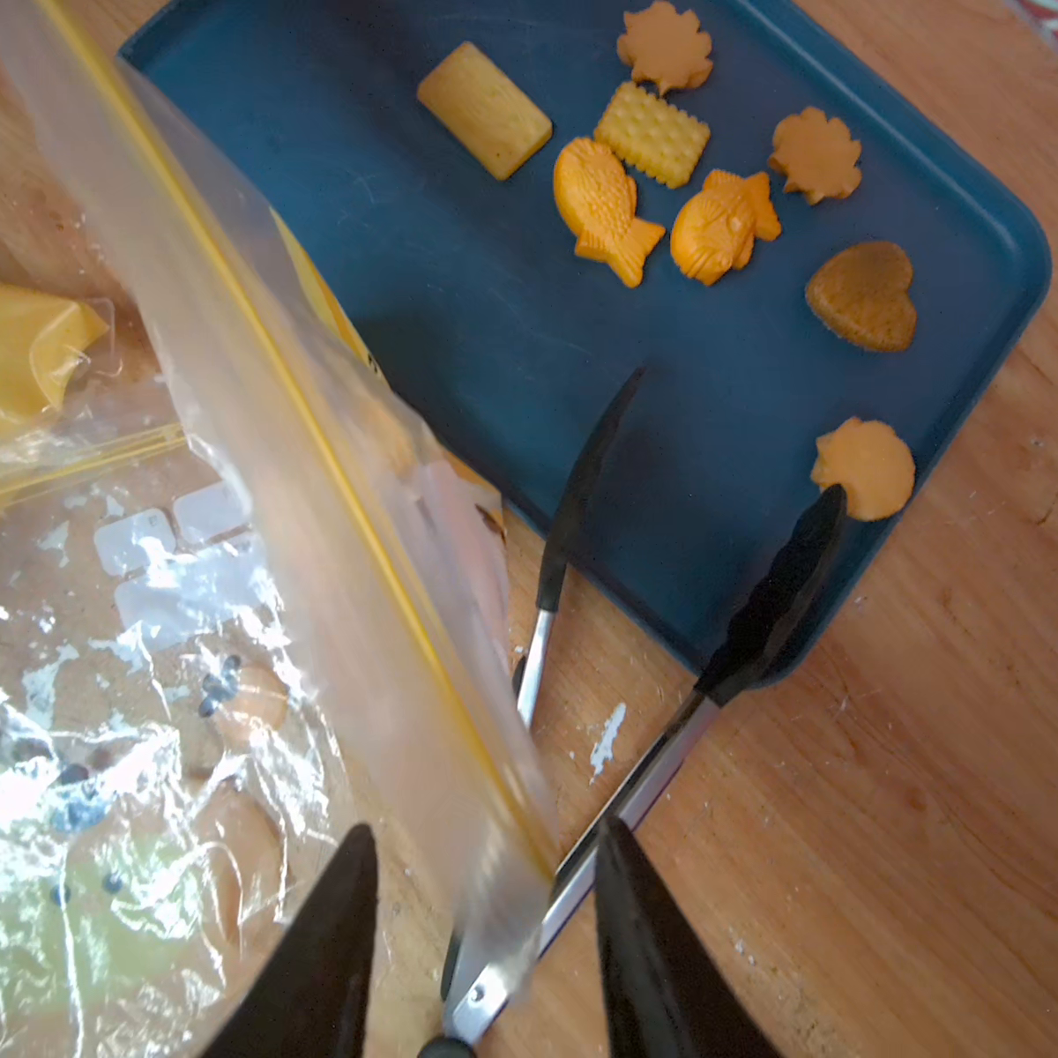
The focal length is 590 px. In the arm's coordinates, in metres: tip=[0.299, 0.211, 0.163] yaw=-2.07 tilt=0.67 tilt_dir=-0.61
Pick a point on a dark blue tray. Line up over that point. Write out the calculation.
Dark blue tray: pixel (486, 301)
Where the gripper would land: (461, 727)
Offset right in the picture ≈ 0.007 m
Offset up in the picture ≈ 0.170 m
Picture right, in the arm's axes = (cos(yaw), sin(yaw)) = (cos(-2.07), sin(-2.07)) = (-0.479, -0.878)
Picture up, in the arm's axes = (-sin(yaw), cos(yaw)) = (0.878, -0.479)
Move = offset right × picture right + offset up × picture up = 0.007 × (-0.479, -0.878) + 0.170 × (0.878, -0.479) = (0.146, -0.088) m
New position = tip + move = (0.299, 0.211) + (0.146, -0.088) = (0.445, 0.123) m
Distance to move = √(0.146² + (-0.088)²) = 0.170 m
Lined up before moving (within 0.02 m)? 0.170 ≥ 0.02, so no
